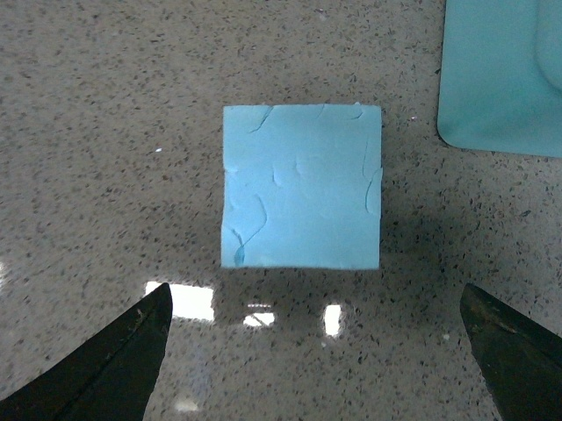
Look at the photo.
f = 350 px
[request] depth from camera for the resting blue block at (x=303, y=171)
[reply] about 0.123 m
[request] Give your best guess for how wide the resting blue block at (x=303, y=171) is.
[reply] about 0.054 m
